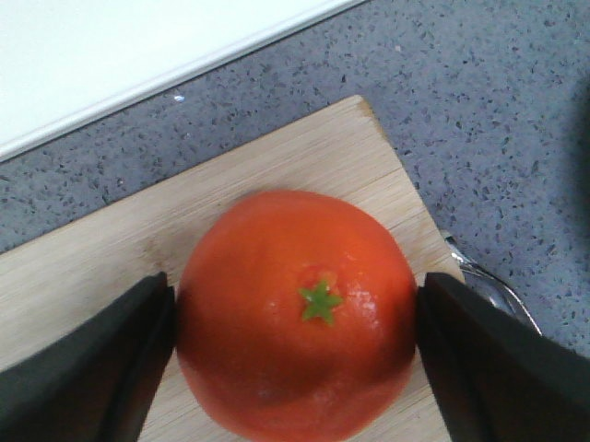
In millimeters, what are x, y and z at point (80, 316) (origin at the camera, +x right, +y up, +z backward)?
(-73, -40, -156)

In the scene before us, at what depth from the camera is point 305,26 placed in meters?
0.191

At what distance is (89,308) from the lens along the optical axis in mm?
156

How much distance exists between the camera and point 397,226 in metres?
0.166

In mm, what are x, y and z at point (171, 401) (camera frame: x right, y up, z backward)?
(-42, -68, -154)

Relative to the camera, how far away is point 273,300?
9.8cm

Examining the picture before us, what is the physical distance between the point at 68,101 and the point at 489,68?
0.176 meters

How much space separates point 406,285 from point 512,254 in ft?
0.308

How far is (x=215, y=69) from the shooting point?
18.7cm

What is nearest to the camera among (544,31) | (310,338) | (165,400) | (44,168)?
(310,338)

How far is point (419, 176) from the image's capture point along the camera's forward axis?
18.7 cm

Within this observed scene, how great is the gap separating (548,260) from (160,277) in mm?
155

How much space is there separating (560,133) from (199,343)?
0.579ft

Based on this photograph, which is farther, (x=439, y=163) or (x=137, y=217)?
(x=439, y=163)

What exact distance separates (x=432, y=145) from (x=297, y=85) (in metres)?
0.062

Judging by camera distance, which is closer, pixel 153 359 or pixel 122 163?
pixel 153 359

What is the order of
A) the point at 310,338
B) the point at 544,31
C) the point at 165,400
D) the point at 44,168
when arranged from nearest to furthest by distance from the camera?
the point at 310,338 < the point at 165,400 < the point at 44,168 < the point at 544,31

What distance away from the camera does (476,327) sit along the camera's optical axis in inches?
3.34

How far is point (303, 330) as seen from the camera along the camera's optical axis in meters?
0.097

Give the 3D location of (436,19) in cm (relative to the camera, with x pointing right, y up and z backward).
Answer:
(6.2, 8.0, -20.2)

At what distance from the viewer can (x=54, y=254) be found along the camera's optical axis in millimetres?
158

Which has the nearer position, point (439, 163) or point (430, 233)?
point (430, 233)

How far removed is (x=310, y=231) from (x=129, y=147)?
10.3cm
